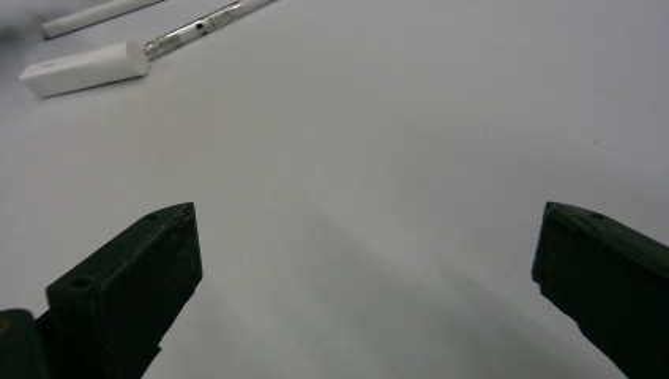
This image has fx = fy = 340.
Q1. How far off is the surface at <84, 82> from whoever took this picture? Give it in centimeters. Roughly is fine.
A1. 26 centimeters

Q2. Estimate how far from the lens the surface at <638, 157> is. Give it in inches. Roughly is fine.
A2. 6 inches

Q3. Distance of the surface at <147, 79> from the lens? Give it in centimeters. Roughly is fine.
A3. 25 centimeters

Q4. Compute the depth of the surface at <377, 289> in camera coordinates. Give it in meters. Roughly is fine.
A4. 0.13 meters

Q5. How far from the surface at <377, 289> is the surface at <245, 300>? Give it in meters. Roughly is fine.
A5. 0.05 meters

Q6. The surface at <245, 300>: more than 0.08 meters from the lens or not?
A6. yes

